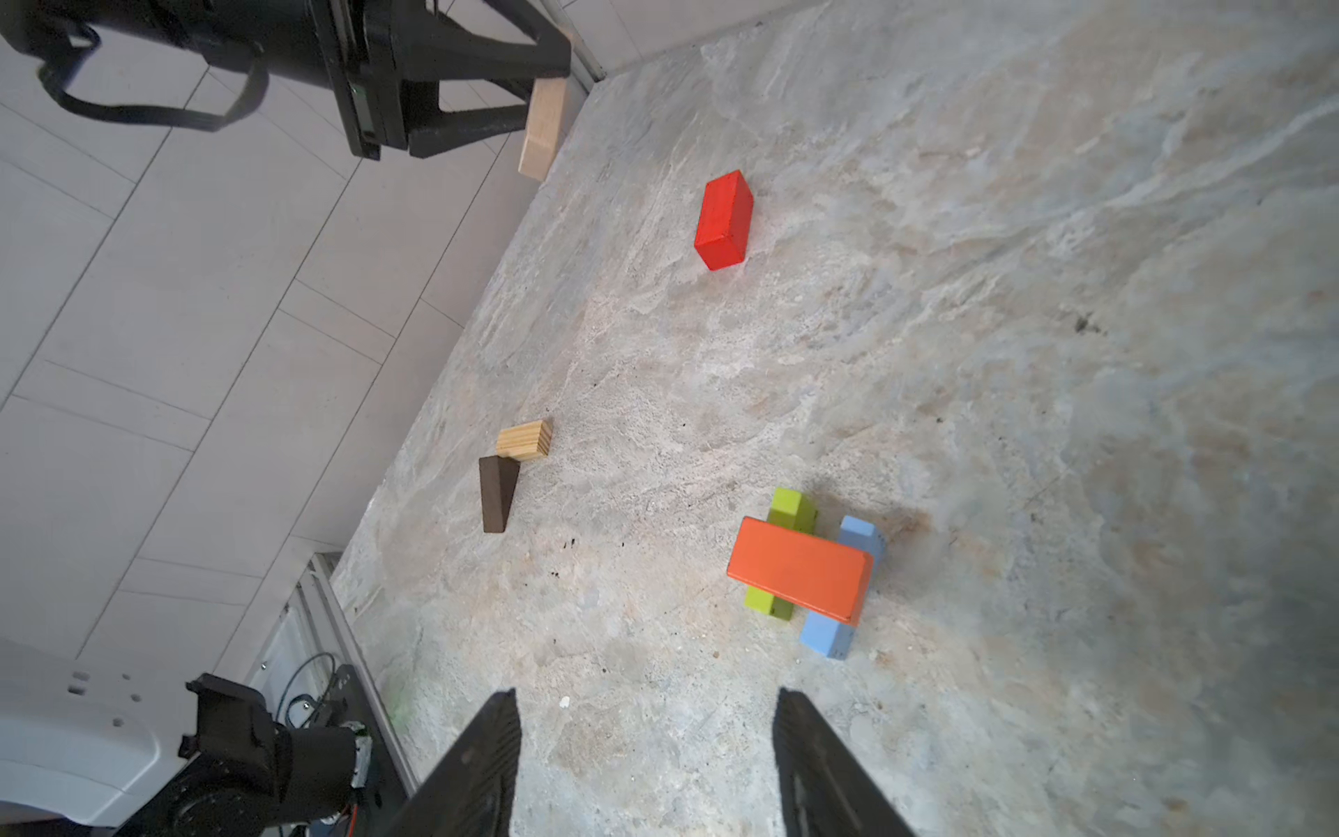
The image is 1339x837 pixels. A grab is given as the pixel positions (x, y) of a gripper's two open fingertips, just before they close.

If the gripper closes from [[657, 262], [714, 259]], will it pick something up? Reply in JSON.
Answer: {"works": false, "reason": "finger_hits_object"}

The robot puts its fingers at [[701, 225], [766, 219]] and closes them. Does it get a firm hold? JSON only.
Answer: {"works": true}

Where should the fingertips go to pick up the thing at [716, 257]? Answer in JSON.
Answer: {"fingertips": [[695, 232], [775, 208]]}

